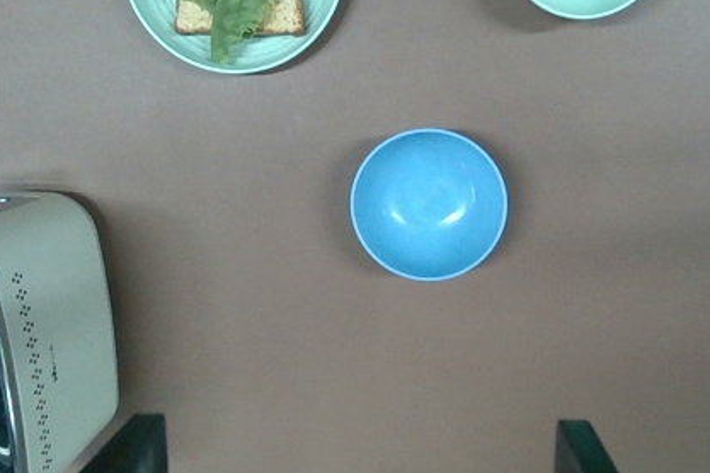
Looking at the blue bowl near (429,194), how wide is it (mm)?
137

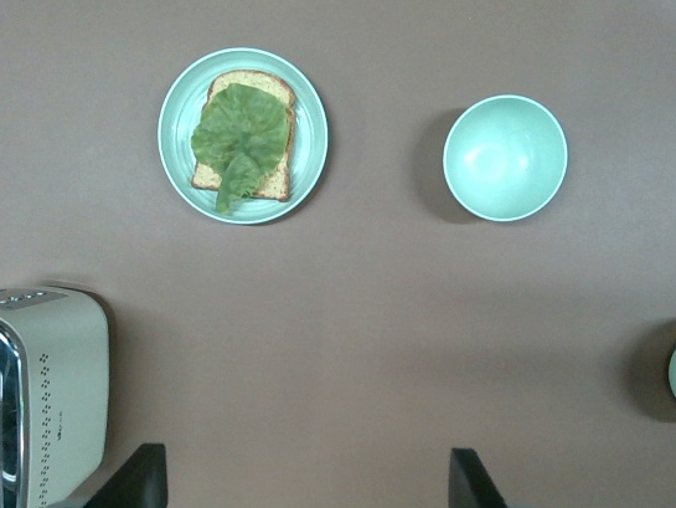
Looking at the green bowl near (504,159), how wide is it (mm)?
134

